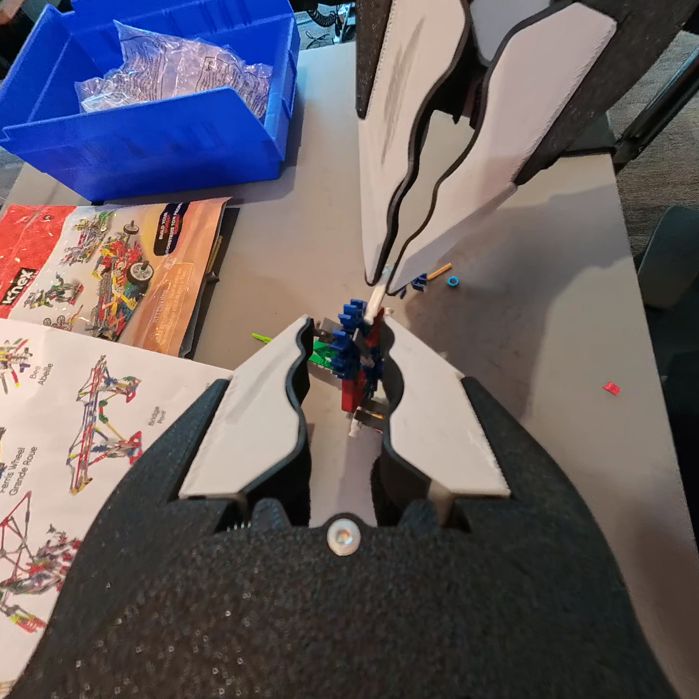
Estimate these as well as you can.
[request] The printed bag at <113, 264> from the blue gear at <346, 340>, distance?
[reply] About 35.2 centimeters.
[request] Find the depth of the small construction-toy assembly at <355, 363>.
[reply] About 14.2 centimeters.
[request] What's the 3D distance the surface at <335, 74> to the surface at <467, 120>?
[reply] About 19.0 centimeters.
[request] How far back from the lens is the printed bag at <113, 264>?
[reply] About 33.6 centimeters.
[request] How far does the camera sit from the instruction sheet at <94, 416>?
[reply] About 13.6 centimeters.
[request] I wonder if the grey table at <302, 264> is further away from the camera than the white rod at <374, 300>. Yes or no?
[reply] Yes.
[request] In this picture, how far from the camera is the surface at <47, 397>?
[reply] About 12.9 centimeters.
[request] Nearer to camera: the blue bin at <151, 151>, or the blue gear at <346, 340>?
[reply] The blue gear.
